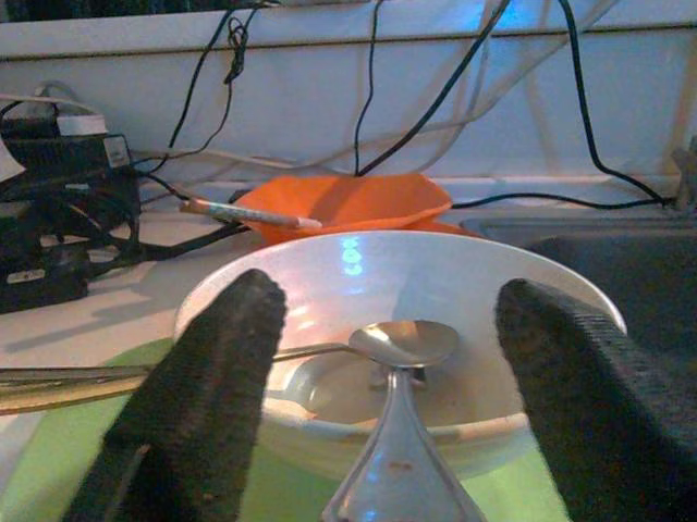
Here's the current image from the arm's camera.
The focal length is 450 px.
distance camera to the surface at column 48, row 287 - 34.0 centimetres.
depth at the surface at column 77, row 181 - 48.4 centimetres.
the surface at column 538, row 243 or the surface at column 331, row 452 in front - The surface at column 331, row 452.
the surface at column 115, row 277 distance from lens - 39.0 centimetres.
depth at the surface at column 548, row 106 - 48.6 centimetres.
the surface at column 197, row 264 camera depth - 40.6 centimetres.
